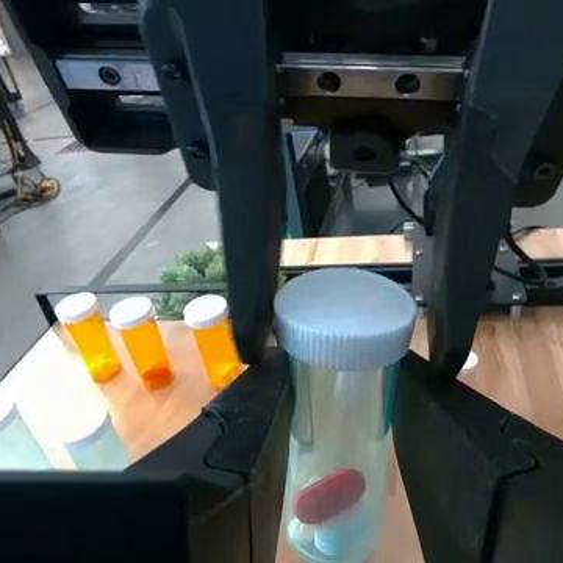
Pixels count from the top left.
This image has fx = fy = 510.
(1) From the camera's point of view, is the yellow bottle seen at [77, 311] or the white ribbed cap seen at [346, 311] farther away?
Solution: The yellow bottle.
(2) Do you know how wide the white ribbed cap seen at [346, 311] is?
Solution: ~26mm.
(3) How far are the yellow bottle seen at [77, 311] and the white ribbed cap seen at [346, 311] from each other?
Solution: ~285mm.
